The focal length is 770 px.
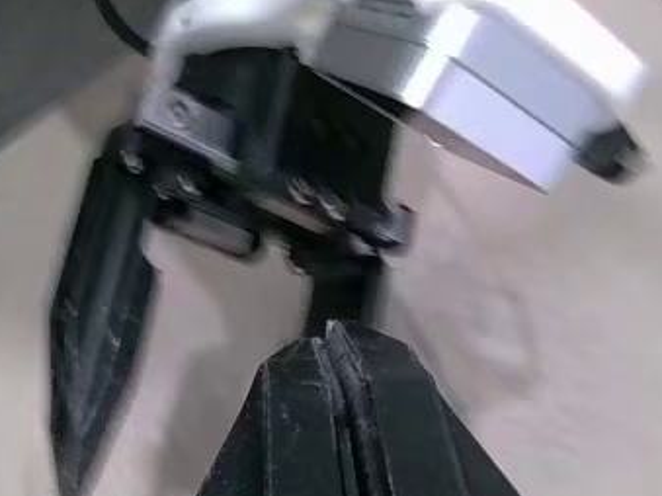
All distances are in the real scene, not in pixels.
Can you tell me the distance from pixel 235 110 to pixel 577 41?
0.225ft

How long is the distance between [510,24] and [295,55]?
57 millimetres

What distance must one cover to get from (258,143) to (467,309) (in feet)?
0.60

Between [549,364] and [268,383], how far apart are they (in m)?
0.27

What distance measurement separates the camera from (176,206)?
0.17 meters

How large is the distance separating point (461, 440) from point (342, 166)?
0.11m

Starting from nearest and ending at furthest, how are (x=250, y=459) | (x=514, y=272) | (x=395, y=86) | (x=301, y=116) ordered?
1. (x=250, y=459)
2. (x=395, y=86)
3. (x=301, y=116)
4. (x=514, y=272)

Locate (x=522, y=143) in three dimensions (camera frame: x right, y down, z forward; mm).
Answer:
(32, -17, 134)

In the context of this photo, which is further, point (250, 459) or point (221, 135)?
point (221, 135)

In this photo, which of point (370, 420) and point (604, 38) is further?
point (604, 38)

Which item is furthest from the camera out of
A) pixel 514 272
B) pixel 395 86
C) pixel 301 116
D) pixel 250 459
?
pixel 514 272

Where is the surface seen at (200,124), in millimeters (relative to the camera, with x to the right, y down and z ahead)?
(-27, -25, 156)

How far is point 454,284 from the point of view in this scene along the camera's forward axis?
1.077ft

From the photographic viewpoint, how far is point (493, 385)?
31.1cm

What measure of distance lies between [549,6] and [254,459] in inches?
3.53

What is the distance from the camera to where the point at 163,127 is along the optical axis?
0.15 meters

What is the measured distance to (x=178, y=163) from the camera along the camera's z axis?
15.9 cm

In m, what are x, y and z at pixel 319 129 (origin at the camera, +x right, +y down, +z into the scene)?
(-0.003, -0.026, 0.173)

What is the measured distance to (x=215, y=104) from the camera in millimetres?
167

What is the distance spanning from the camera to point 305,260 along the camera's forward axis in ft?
0.66

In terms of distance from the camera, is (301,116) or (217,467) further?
(301,116)

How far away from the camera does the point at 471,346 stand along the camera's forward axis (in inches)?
12.42

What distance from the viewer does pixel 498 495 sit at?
69 millimetres
